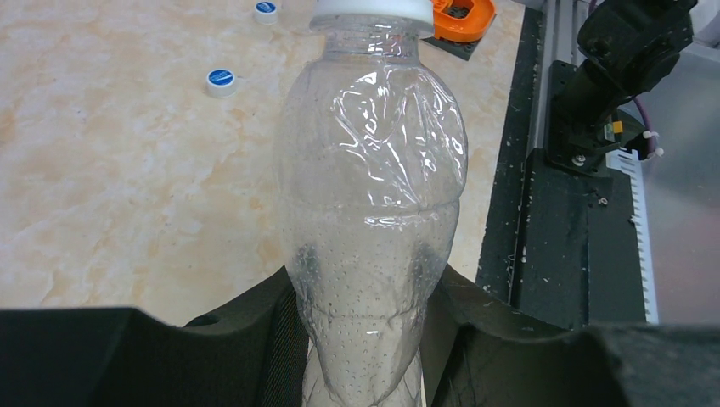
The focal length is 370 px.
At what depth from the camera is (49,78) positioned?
0.369 metres

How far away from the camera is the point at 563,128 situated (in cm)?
43.3

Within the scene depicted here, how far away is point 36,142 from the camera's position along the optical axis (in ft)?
1.081

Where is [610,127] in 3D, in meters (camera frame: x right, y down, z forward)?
(0.293, -0.091, 0.437)

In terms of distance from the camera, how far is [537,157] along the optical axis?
0.413 metres

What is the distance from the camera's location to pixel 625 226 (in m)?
0.376

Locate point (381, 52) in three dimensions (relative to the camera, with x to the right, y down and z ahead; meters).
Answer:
(0.004, -0.036, 0.088)

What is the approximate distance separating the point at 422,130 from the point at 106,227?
1.025ft

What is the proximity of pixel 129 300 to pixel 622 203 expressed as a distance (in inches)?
18.75

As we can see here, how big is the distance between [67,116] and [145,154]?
9.0 centimetres

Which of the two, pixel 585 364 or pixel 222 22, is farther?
pixel 222 22

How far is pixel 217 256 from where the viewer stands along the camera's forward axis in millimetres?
300

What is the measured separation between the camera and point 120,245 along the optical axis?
0.292 m

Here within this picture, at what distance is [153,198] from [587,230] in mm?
414

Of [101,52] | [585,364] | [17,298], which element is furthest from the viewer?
[101,52]

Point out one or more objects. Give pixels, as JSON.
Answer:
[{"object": "clear bottle", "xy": [374, 170]}]

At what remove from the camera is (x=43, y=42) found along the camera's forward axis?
39.4 centimetres

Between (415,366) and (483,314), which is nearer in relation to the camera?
(483,314)
